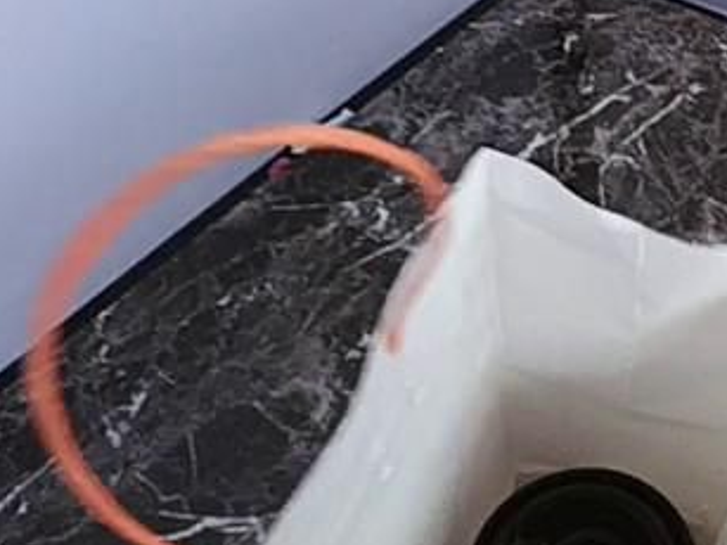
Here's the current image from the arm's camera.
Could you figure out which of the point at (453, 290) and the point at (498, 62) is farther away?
point at (498, 62)

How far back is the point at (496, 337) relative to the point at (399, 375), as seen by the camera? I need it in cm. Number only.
5.5

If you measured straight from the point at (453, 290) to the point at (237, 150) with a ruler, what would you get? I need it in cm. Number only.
44.4

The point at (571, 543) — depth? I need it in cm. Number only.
28.1

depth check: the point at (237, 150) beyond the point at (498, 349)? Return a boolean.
true

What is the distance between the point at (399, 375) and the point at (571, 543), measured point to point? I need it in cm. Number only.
12.1

